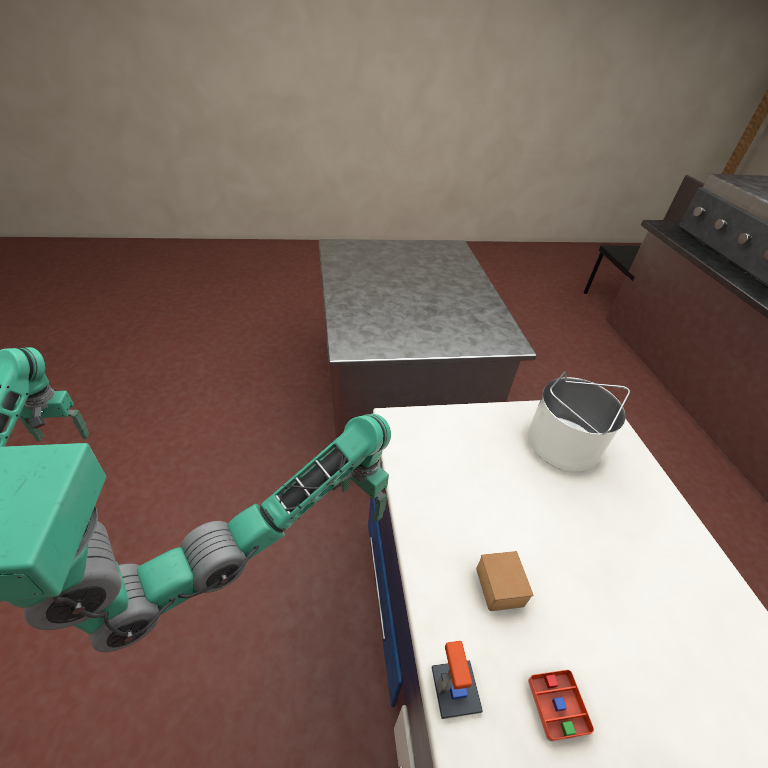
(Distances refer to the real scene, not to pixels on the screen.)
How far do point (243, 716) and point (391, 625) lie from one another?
747mm

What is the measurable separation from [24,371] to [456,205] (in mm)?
4814

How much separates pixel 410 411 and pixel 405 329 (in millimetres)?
635

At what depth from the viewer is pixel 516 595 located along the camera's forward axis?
1.31m

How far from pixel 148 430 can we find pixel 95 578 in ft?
8.20

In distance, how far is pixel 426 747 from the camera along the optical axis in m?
1.35

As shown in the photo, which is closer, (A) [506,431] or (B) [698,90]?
(A) [506,431]

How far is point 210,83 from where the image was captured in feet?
13.21

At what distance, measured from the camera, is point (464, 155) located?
15.572ft

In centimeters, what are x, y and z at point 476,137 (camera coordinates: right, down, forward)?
(95.4, -254.2, 464.4)

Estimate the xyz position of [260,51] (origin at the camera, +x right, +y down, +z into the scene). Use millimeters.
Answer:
(-1077, -2898, 3926)

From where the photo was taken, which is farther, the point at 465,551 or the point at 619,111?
the point at 619,111

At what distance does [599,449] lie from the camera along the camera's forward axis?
1.70m

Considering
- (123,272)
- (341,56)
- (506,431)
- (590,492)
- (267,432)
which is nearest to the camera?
(590,492)

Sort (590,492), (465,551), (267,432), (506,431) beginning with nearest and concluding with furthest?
(465,551), (590,492), (506,431), (267,432)

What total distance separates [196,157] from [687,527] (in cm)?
487.5

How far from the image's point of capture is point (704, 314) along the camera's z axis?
3.21 meters

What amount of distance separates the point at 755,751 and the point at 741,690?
140mm

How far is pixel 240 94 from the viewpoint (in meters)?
4.11

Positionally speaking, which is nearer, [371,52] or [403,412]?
[403,412]

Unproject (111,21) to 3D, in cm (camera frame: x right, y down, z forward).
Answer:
(-221.5, -294.7, 366.1)

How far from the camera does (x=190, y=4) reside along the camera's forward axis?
3660mm

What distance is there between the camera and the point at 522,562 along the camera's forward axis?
1.48 metres
